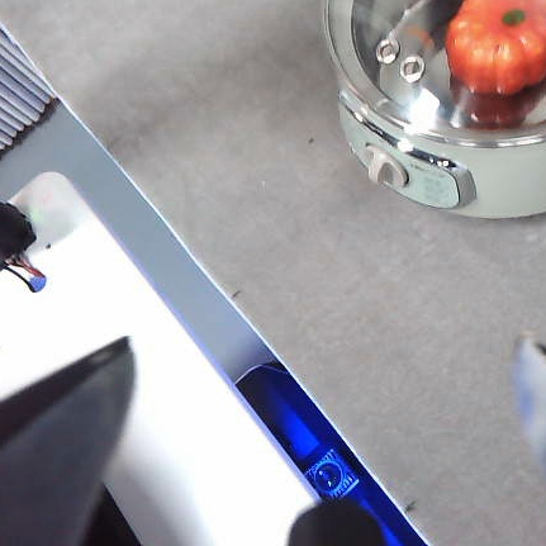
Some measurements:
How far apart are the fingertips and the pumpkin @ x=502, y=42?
The pumpkin @ x=502, y=42 is 13.1 inches away.
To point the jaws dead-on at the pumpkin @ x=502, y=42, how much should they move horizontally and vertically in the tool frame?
You'd move 4.8 inches right and 2.2 inches up.
